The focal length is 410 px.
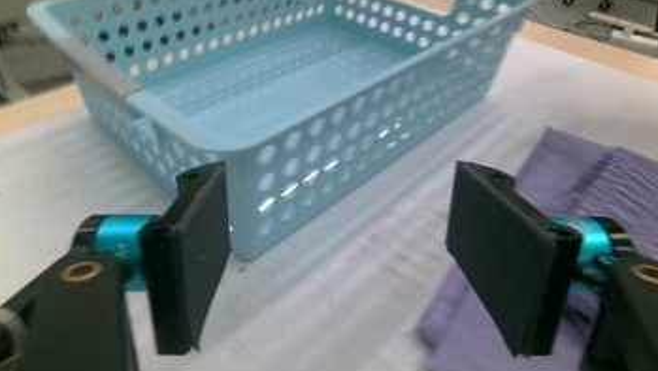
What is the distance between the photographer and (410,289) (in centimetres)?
21.3

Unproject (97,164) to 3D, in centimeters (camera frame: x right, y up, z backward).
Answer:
(-15.6, 1.4, -26.5)

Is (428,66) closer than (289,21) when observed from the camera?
Yes

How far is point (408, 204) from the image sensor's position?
0.260m

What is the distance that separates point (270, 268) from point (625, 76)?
0.416 m

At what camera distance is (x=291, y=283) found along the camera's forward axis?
209 mm

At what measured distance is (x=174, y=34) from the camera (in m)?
0.335

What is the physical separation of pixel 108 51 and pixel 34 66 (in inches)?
69.23

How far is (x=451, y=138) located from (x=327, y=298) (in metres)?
0.175

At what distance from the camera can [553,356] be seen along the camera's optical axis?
0.192 metres

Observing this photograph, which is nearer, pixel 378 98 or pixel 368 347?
pixel 368 347

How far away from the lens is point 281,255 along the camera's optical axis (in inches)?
8.74

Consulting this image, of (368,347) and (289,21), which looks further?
(289,21)

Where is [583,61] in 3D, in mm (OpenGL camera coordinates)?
(265, 130, -443)

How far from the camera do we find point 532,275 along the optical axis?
0.079 meters

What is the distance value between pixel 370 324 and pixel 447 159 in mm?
148

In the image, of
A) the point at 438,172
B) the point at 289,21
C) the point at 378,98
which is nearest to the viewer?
the point at 378,98

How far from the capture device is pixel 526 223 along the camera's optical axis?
0.266 ft

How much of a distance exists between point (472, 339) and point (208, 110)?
245mm

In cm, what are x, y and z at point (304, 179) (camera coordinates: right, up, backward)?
(-1.3, 0.3, -21.0)

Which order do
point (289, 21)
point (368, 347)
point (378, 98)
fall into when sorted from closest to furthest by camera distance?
1. point (368, 347)
2. point (378, 98)
3. point (289, 21)

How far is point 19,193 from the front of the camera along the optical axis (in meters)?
0.240

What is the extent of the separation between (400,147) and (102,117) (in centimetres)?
20.9
